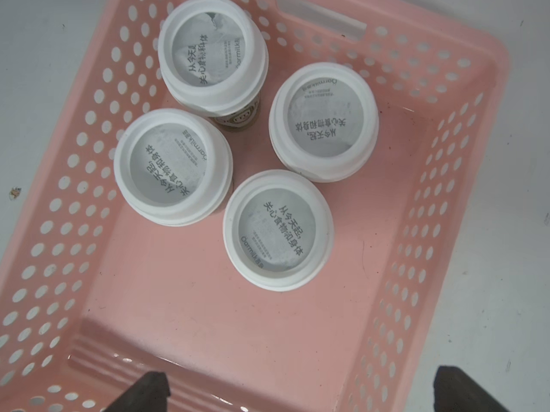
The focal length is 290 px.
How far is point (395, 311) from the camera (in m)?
0.211
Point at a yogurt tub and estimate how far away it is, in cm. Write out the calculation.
Location: (276, 216)
Opposite edges: (245, 180), (311, 279)
Span in the image = sqrt((311 - 245)^2 + (279 - 180)^2) = 119 px
Physical span: about 7.1 cm
Depth = focal length * physical span / span in the image = 290 * 7.1 / 119 = 17.3 cm
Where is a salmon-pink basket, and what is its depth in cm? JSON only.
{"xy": [119, 296], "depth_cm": 25.2}
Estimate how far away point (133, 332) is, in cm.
25.0
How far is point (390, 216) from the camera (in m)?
0.260
